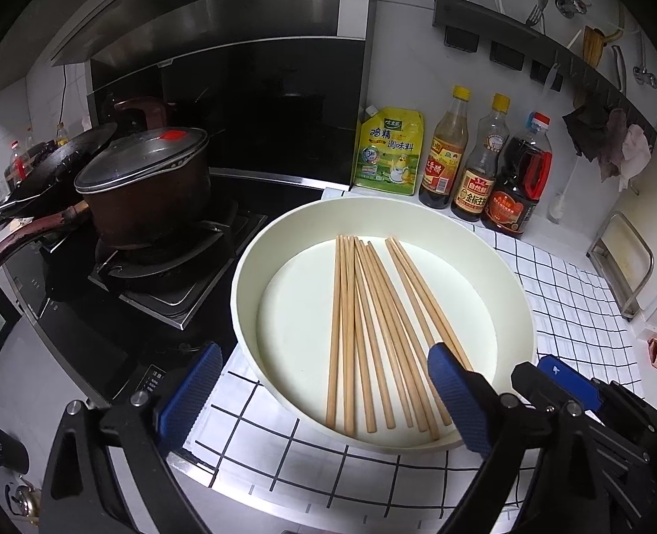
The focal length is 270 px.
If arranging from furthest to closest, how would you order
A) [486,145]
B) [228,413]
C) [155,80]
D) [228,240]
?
[155,80]
[486,145]
[228,240]
[228,413]

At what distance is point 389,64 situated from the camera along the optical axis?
0.390 metres

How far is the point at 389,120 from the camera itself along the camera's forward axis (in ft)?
1.515

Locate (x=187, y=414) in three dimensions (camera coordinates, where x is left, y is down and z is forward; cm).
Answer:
(4.7, 5.0, 7.0)

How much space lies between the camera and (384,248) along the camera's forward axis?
34.4 cm

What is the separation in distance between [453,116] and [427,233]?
24.2 cm

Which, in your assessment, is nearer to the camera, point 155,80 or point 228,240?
point 228,240

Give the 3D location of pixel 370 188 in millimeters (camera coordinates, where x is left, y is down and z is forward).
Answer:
(-86, -161, 523)

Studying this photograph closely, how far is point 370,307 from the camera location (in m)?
0.273

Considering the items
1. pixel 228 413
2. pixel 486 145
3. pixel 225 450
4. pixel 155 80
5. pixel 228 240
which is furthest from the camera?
pixel 155 80

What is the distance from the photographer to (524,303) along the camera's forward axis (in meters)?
0.219

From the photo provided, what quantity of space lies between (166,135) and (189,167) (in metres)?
0.063

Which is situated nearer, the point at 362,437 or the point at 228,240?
the point at 362,437

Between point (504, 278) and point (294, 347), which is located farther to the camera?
point (504, 278)

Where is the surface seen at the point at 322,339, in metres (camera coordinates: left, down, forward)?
(0.006, 0.068, 0.241)

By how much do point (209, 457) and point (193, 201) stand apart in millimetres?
279

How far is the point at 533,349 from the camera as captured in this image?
17.6 centimetres

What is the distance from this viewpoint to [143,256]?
0.270 meters

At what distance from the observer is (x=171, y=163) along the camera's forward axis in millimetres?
228

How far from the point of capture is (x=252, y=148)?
1.648 feet

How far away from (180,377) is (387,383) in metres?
0.183

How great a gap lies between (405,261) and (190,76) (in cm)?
57.4

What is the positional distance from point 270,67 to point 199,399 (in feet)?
1.677
